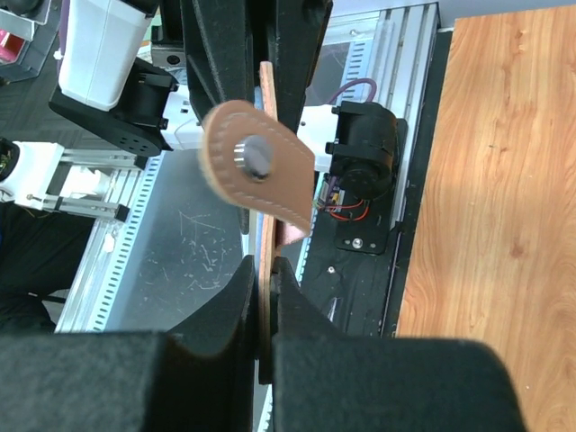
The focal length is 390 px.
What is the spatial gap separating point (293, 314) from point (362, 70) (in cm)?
59.3

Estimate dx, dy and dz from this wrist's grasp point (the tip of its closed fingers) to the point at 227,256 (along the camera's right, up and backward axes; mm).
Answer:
(-87, -44, -455)

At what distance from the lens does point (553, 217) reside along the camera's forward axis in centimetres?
43.6

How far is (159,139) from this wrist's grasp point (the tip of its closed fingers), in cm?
33.9

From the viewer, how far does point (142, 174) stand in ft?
2.47

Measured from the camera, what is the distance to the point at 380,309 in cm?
48.3

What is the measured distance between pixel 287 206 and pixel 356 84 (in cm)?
54.3

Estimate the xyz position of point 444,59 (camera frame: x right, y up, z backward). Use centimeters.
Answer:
(23.4, 23.4, -57.8)

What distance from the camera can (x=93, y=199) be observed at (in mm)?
789

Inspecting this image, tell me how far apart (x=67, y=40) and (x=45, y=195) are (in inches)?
24.70

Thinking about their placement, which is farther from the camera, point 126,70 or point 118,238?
point 118,238

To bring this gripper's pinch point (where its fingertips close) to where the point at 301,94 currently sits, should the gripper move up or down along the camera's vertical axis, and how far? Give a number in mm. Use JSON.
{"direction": "up", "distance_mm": 62}

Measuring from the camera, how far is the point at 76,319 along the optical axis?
69.6 cm

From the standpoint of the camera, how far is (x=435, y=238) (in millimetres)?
483

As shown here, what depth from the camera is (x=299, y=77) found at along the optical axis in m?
0.14

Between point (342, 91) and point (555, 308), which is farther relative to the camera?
point (342, 91)

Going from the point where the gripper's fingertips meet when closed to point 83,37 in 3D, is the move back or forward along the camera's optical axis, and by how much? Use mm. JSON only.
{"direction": "forward", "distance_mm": 153}

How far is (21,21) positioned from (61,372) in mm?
511

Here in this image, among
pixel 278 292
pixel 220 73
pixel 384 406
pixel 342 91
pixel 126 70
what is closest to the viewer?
pixel 384 406

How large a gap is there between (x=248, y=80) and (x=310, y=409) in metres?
0.12

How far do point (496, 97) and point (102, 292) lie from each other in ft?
2.30

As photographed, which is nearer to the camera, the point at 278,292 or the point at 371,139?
the point at 278,292

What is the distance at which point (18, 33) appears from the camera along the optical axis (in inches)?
16.51

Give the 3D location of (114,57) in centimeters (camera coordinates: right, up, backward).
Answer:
(-14.5, 13.4, -32.1)

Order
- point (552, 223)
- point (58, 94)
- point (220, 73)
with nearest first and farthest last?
1. point (220, 73)
2. point (58, 94)
3. point (552, 223)

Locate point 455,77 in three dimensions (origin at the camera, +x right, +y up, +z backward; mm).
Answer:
(236, 194, -542)

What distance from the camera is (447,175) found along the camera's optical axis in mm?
502
